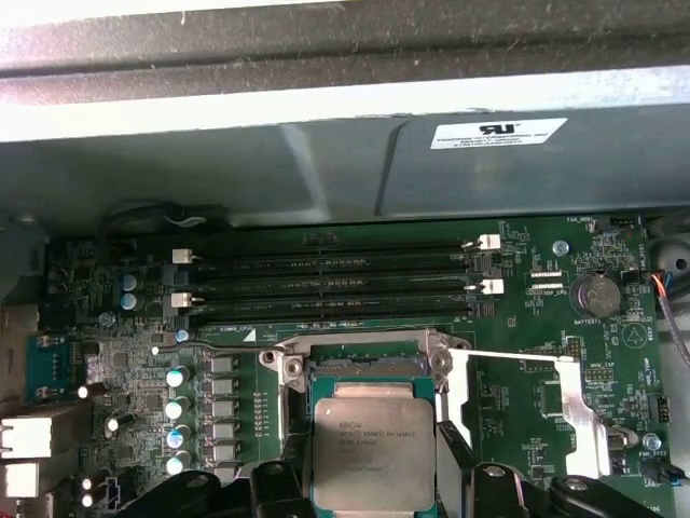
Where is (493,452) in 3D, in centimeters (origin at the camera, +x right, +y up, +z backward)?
(7.2, -9.0, -20.3)

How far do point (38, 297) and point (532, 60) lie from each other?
0.754 ft

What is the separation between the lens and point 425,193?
0.168m

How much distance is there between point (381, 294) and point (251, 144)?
11.1 centimetres

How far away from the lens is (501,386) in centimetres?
20.6

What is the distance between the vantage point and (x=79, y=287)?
0.709 ft

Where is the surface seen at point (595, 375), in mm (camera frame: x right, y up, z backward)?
(122, -53, -205)

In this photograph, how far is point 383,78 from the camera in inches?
2.57

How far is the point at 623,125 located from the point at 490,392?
14.0 cm

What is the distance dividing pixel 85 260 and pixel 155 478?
11.4cm

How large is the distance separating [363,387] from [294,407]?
0.062 meters

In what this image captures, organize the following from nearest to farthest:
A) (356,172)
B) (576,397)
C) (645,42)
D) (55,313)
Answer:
(645,42) < (356,172) < (576,397) < (55,313)

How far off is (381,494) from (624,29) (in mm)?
146

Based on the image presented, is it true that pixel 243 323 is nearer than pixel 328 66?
No

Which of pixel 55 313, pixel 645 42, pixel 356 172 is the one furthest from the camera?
pixel 55 313

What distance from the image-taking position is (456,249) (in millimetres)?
208

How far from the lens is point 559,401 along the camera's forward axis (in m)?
0.205

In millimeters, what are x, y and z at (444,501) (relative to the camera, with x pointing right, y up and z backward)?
(32, -76, -136)

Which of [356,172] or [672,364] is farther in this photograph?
[672,364]

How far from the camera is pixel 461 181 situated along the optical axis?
0.498 ft

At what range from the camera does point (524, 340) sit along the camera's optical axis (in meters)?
0.207

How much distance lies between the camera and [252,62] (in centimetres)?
6.6

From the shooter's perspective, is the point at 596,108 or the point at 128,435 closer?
the point at 596,108
